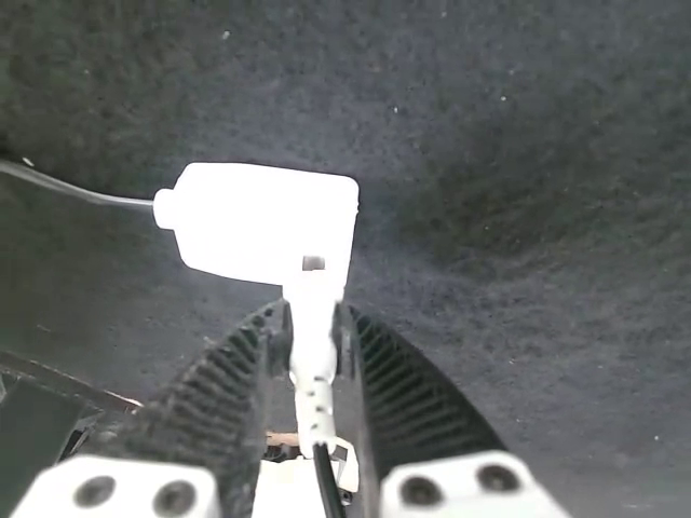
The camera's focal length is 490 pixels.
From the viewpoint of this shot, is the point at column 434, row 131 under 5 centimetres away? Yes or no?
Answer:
no
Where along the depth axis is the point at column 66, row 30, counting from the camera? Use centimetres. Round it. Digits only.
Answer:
11
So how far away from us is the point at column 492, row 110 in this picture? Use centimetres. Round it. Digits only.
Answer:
11
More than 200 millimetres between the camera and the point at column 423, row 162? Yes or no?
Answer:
no
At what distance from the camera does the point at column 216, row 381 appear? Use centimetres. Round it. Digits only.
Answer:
10
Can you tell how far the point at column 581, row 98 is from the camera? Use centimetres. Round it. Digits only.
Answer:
11
